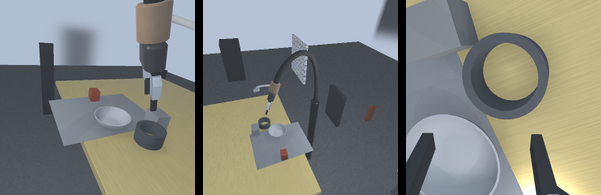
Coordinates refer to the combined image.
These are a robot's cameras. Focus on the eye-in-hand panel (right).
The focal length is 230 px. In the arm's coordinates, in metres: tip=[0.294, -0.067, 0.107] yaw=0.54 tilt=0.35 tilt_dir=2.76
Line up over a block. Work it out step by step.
Block: pixel (433, 28)
Going straight down, the gripper lands at: (515, 95)
Error right in the picture ≈ -0.078 m
Error up in the picture ≈ 0.083 m
Picture right, in the arm's axes = (cos(yaw), sin(yaw)) = (cos(0.54), sin(0.54)) = (0.858, 0.514)
Picture up, in the arm's axes = (-sin(yaw), cos(yaw)) = (-0.514, 0.858)
Move = error right · picture right + error up · picture up = -0.078 · (0.858, 0.514) + 0.083 · (-0.514, 0.858) = (-0.110, 0.031) m
Goal = tip + move = (0.294, -0.067) + (-0.110, 0.031) = (0.184, -0.036) m
Length of the move = √((-0.110)² + 0.031²) = 0.114 m
Already lined up (within 0.02 m)? 0.114 ≥ 0.02, so no
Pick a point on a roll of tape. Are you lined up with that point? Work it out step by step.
Roll of tape: pixel (481, 88)
Going straight down, the gripper lands at: (515, 95)
Error right in the picture ≈ -0.039 m
Error up in the picture ≈ 0.013 m
Picture right, in the arm's axes = (cos(yaw), sin(yaw)) = (cos(0.54), sin(0.54)) = (0.858, 0.514)
Picture up, in the arm's axes = (-sin(yaw), cos(yaw)) = (-0.514, 0.858)
Move = error right · picture right + error up · picture up = -0.039 · (0.858, 0.514) + 0.013 · (-0.514, 0.858) = (-0.040, -0.009) m
Goal = tip + move = (0.294, -0.067) + (-0.040, -0.009) = (0.254, -0.076) m
Length of the move = √((-0.040)² + (-0.009)²) = 0.041 m
Lined up (within 0.02 m)? 0.041 ≥ 0.02, so no
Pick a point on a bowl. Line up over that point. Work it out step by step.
Bowl: pixel (456, 156)
Going straight down, the gripper lands at: (515, 95)
Error right in the picture ≈ -0.084 m
Error up in the picture ≈ -0.098 m
Picture right, in the arm's axes = (cos(yaw), sin(yaw)) = (cos(0.54), sin(0.54)) = (0.858, 0.514)
Picture up, in the arm's axes = (-sin(yaw), cos(yaw)) = (-0.514, 0.858)
Move = error right · picture right + error up · picture up = -0.084 · (0.858, 0.514) + (-0.098) · (-0.514, 0.858) = (-0.022, -0.127) m
Goal = tip + move = (0.294, -0.067) + (-0.022, -0.127) = (0.272, -0.194) m
Length of the move = √((-0.022)² + (-0.127)²) = 0.129 m
Already lined up (within 0.02 m)? 0.129 ≥ 0.02, so no
